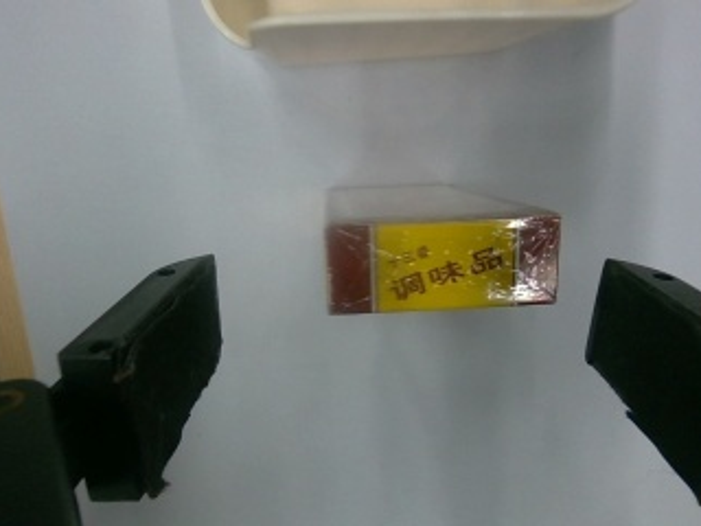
Query: What distance is point (397,362) from the camera at?
Result: 254 mm
Query: Give me the range from the camera to point (136,62).
Result: 218 mm
Query: closer one? point (268,259) / point (366,23)
Result: point (366,23)
Query: How far is point (500,397) from where the picture was taken?
Result: 260 mm
Query: Camera-to-point (281,397) range?
Result: 255 mm
